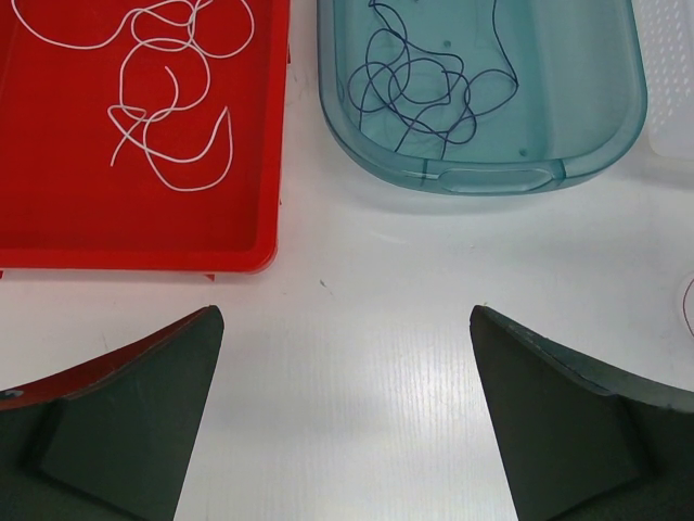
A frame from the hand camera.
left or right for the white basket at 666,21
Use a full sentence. In the photo, the white basket at 666,21 is found to the right of the gripper.
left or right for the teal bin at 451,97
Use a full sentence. In the photo, the teal bin at 451,97 is found to the right of the gripper.
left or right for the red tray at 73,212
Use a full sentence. In the photo, the red tray at 73,212 is found to the left of the gripper.
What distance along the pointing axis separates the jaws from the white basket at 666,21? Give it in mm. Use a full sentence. In the gripper's forward direction, the gap from the tips to the white basket at 666,21 measures 297 mm.
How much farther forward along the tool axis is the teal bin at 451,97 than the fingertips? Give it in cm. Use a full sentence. The axial distance from the jaws to the teal bin at 451,97 is 30.4 cm.
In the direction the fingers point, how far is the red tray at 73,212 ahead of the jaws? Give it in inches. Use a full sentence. The fingertips would draw even with the red tray at 73,212 after a forward move of 7.4 in.
